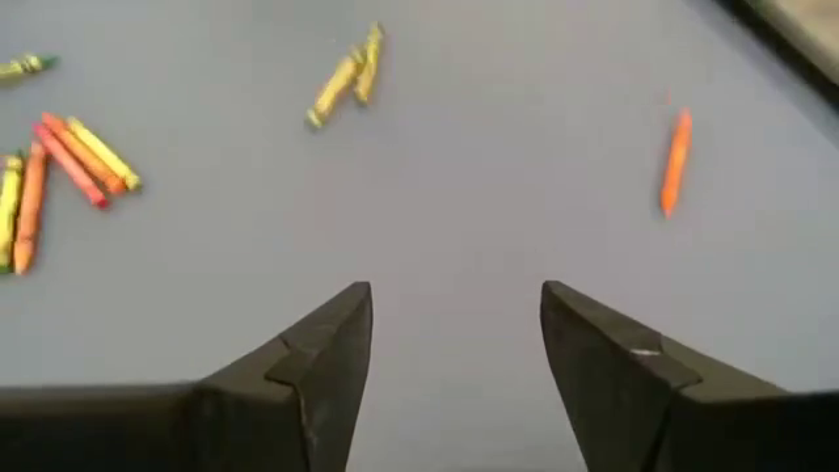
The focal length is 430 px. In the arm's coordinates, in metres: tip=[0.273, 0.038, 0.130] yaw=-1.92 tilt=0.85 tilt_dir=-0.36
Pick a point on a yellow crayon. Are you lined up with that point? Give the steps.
Yellow crayon: pixel (97, 146)
Going straight down, the gripper lands at: (435, 388)
Gap right in the picture ≈ -0.226 m
Gap up in the picture ≈ 0.149 m
Picture right, in the arm's axes = (cos(yaw), sin(yaw)) = (cos(-1.92), sin(-1.92)) = (-0.342, -0.940)
Picture up, in the arm's axes = (-sin(yaw), cos(yaw)) = (0.940, -0.342)
Move = gap right × picture right + gap up × picture up = -0.226 × (-0.342, -0.940) + 0.149 × (0.940, -0.342) = (0.217, 0.161) m
Target = tip + move = (0.273, 0.038) + (0.217, 0.161) = (0.490, 0.199) m
Distance to move = √(0.217² + 0.161²) = 0.270 m
Lined up (within 0.02 m)? 0.270 ≥ 0.02, so no
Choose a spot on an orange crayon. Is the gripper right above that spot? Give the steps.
Orange crayon: pixel (679, 146)
Going straight down, the gripper lands at: (435, 388)
Gap right in the picture ≈ 0.184 m
Gap up in the picture ≈ 0.171 m
Picture right, in the arm's axes = (cos(yaw), sin(yaw)) = (cos(-1.92), sin(-1.92)) = (-0.342, -0.940)
Picture up, in the arm's axes = (-sin(yaw), cos(yaw)) = (0.940, -0.342)
Move = gap right × picture right + gap up × picture up = 0.184 × (-0.342, -0.940) + 0.171 × (0.940, -0.342) = (0.098, -0.231) m
Target = tip + move = (0.273, 0.038) + (0.098, -0.231) = (0.371, -0.193) m
Distance to move = √(0.098² + (-0.231)²) = 0.251 m
Lined up (within 0.02 m)? 0.251 ≥ 0.02, so no
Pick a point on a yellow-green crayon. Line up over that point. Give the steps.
Yellow-green crayon: pixel (30, 64)
Going straight down, the gripper lands at: (435, 388)
Gap right in the picture ≈ -0.303 m
Gap up in the picture ≈ 0.226 m
Picture right, in the arm's axes = (cos(yaw), sin(yaw)) = (cos(-1.92), sin(-1.92)) = (-0.342, -0.940)
Picture up, in the arm's axes = (-sin(yaw), cos(yaw)) = (0.940, -0.342)
Move = gap right × picture right + gap up × picture up = -0.303 × (-0.342, -0.940) + 0.226 × (0.940, -0.342) = (0.316, 0.208) m
Target = tip + move = (0.273, 0.038) + (0.316, 0.208) = (0.589, 0.246) m
Distance to move = √(0.316² + 0.208²) = 0.378 m
Already lined up (within 0.02 m)? 0.378 ≥ 0.02, so no
